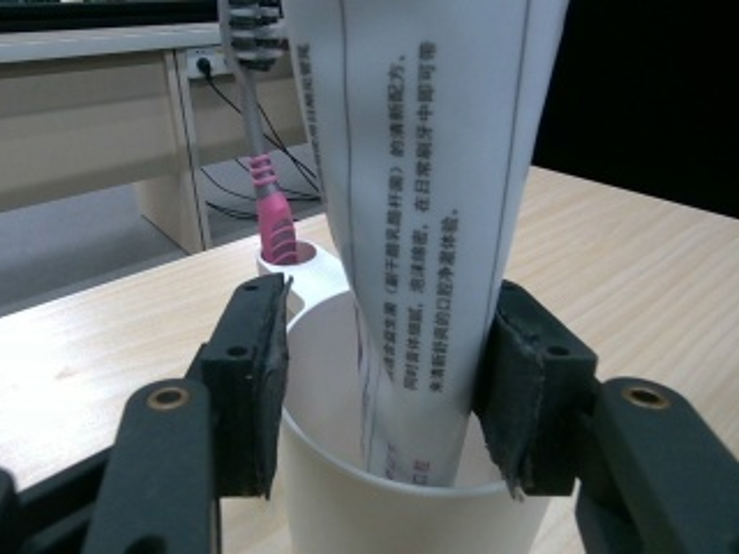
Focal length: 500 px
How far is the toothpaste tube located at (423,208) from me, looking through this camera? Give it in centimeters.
6.5 centimeters
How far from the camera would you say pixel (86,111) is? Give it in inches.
39.9 inches
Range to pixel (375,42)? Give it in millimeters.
55 millimeters
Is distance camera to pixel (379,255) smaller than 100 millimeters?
yes
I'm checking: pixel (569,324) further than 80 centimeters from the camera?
no
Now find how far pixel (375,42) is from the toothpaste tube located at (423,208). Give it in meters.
0.021 meters
